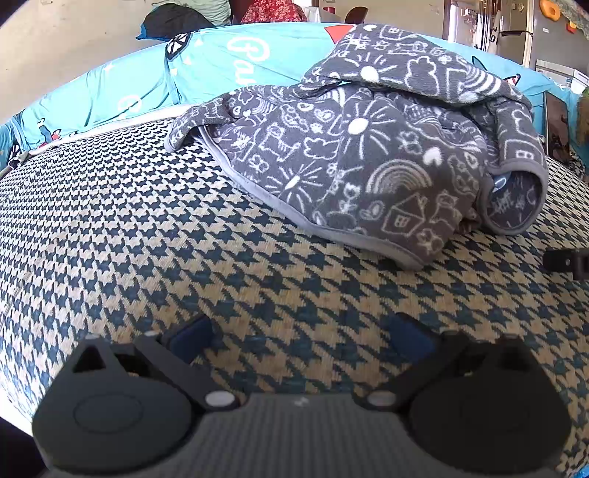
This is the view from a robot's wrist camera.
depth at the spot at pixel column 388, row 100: 0.18m
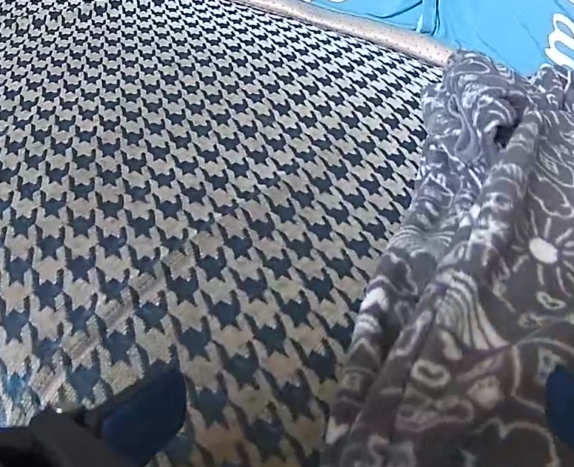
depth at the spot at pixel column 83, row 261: 0.26m
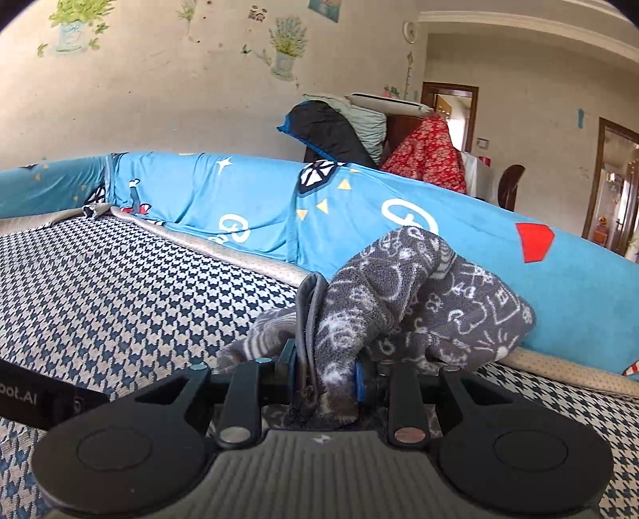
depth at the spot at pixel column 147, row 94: 0.99m
